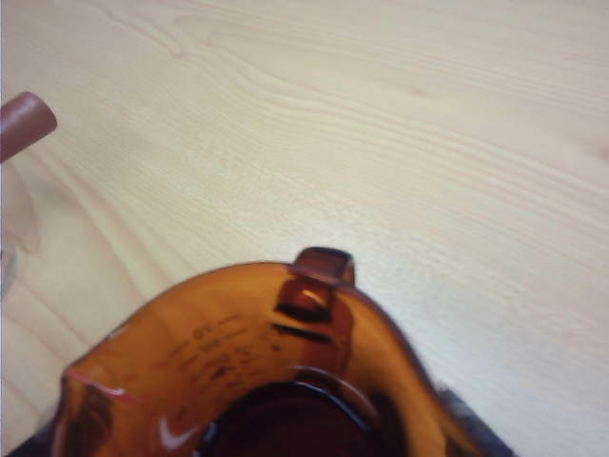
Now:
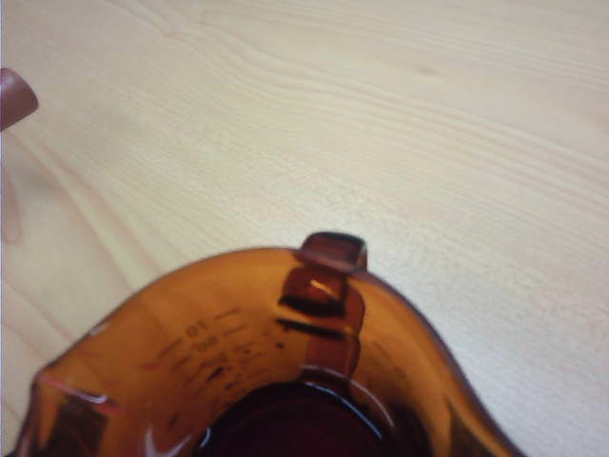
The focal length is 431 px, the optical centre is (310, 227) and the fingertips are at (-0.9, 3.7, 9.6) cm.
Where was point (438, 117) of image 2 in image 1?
[429, 137]
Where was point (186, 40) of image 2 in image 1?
[193, 61]
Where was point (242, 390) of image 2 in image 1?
[242, 388]
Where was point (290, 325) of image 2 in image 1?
[285, 329]
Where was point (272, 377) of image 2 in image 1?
[270, 377]
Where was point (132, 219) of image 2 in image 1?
[143, 231]
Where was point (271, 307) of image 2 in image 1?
[268, 314]
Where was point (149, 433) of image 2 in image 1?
[159, 423]
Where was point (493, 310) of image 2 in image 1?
[475, 319]
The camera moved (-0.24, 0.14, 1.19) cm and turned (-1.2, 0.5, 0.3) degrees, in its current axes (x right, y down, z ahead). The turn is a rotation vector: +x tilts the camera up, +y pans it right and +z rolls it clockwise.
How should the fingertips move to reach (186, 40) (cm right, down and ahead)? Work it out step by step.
Same point in image 1: (193, 61)
Lens distortion: small, but there's too little parallax to triangulate reliably
Depth by eye ≈ 27.4 cm
Right of the camera = (x - centre x) · depth / focal length = (186 - 310) · 27.4 / 431 = -7.9 cm
Down from the camera = (y - centre y) · depth / focal length = (40 - 227) · 27.4 / 431 = -11.9 cm
Offset = (right, down, depth) - fingertips = (-7.9, -11.9, 27.4) - (-0.9, 3.7, 9.6) = (-7.0, -15.6, 17.8) cm
Between the fingers? no
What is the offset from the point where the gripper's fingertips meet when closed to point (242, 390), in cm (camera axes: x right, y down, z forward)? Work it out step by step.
Same point in image 1: (242, 388)
Lens distortion: small
With the camera's turn undone = (242, 388) rotated by (1.2, -0.5, -0.3) degrees = (239, 378)
Parallax in y = 378 - 390 = -12 px
Pixels from centre = 378 - 227 = 151 px
Depth = (focal length · move down - pixels from centre · move ahead) / parallax = (431 · 0.14 - 151 · 1.19) / (-12) = (60.34 - 179.69) / (-12) = -119.35 / (-12) = 9.9 cm
Right of the camera = (x - centre x) · depth / focal length = (242 - 310) · 9.9 / 431 = -1.6 cm
Down from the camera = (y - centre y) · depth / focal length = (390 - 227) · 9.9 / 431 = 3.7 cm
Offset = (right, down, depth) - fingertips = (-1.6, 3.7, 9.9) - (-0.9, 3.7, 9.6) = (-0.7, 0.0, 0.3) cm
Between the fingers? yes
